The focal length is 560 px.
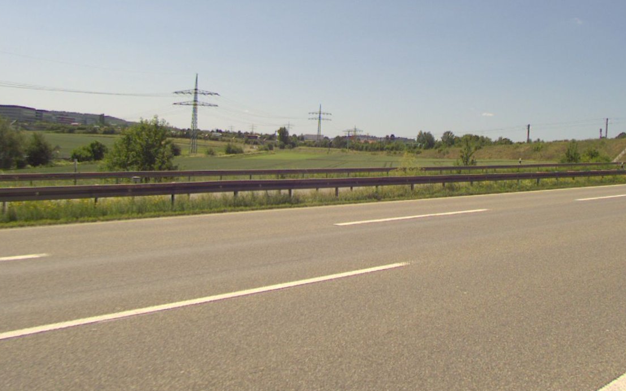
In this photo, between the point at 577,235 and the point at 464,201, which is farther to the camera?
the point at 464,201

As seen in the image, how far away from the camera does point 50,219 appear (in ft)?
40.6

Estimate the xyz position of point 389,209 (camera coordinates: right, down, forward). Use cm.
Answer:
(215, 35, 1581)

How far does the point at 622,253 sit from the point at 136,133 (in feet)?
96.1

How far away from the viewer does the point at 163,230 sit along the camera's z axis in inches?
447

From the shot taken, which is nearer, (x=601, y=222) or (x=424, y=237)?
(x=424, y=237)

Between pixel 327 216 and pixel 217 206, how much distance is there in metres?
3.46

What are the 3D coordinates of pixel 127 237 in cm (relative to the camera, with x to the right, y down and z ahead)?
(-337, 73, 1032)

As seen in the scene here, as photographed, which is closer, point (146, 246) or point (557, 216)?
point (146, 246)

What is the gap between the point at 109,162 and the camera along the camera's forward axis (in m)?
32.9

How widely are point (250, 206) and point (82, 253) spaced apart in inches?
288

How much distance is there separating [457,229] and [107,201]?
8.44 meters

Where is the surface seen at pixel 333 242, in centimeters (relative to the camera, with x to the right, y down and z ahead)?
(34, 76, 964)

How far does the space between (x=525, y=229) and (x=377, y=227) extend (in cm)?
296

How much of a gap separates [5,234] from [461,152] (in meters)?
51.3

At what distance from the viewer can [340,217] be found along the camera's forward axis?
13.6m

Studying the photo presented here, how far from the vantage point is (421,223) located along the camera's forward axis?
1248 centimetres

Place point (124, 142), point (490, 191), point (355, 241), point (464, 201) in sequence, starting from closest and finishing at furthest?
point (355, 241)
point (464, 201)
point (490, 191)
point (124, 142)

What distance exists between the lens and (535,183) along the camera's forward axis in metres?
26.4

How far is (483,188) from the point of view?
23237 millimetres

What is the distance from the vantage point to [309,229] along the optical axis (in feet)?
37.2

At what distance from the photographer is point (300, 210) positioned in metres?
15.3

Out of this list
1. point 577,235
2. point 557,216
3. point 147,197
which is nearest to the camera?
point 577,235
